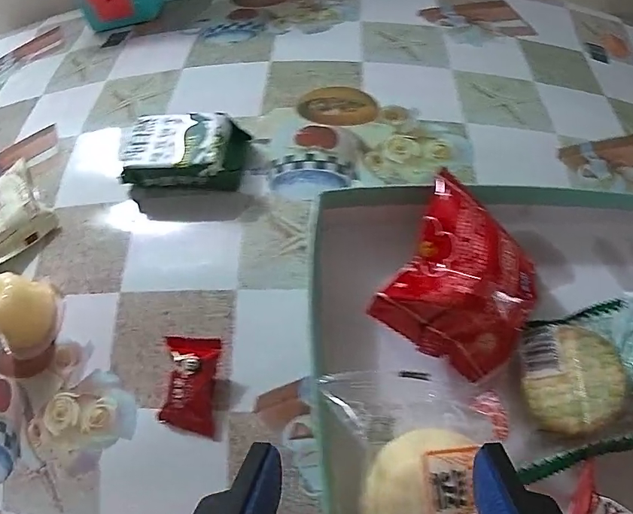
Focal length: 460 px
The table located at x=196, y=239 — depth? 0.249 meters
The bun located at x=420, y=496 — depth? 0.139 meters
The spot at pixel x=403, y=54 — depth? 0.325 meters
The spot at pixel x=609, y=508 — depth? 0.146 meters
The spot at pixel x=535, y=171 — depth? 0.267 meters
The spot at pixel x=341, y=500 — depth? 0.161 meters
